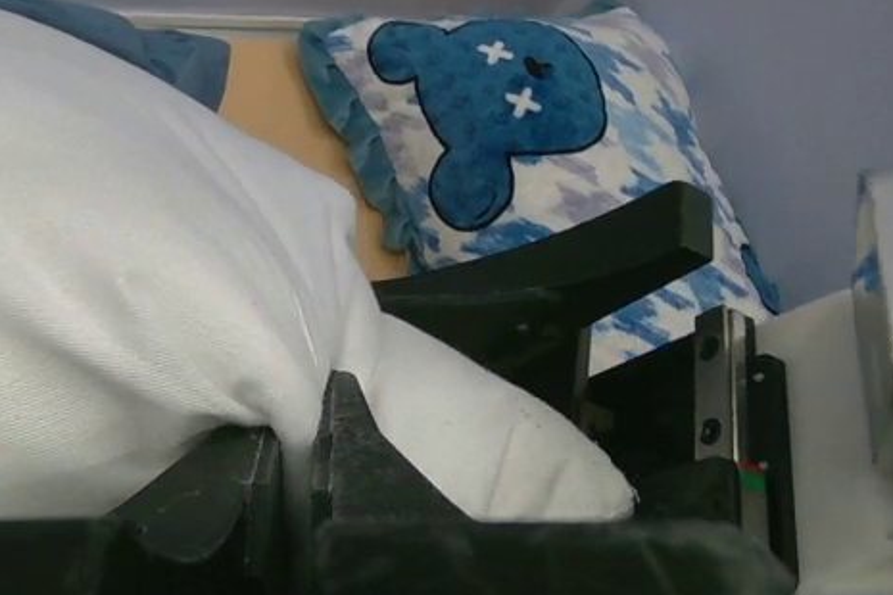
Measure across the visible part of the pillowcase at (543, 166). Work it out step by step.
Real size ≈ 31.9 cm
Endpoints: (386, 238), (688, 102)
Size in pixels = √((688 - 386)² + (238 - 102)²) = 331 px
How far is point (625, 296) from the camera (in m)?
0.187
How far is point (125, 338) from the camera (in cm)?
10.4
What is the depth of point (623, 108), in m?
0.663
